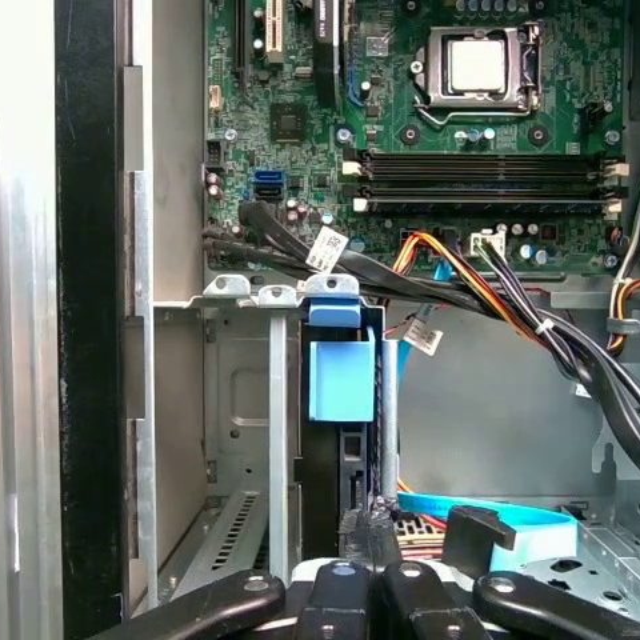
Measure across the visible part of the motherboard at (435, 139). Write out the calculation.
True size ≈ 24.1 cm
Edges: (208, 139), (623, 139)
Size in pixels = 623 - 208 = 415 px
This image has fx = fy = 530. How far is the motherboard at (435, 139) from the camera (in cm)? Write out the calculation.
Depth = focal length × true size / size in pixels = 530 × 24.1 / 415 = 30.8 cm
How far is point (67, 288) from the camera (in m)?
0.153
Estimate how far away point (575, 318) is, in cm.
32.1
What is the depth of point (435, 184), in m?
0.302
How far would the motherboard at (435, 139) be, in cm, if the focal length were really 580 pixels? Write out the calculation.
Depth = focal length × true size / size in pixels = 580 × 24.1 / 415 = 33.7 cm
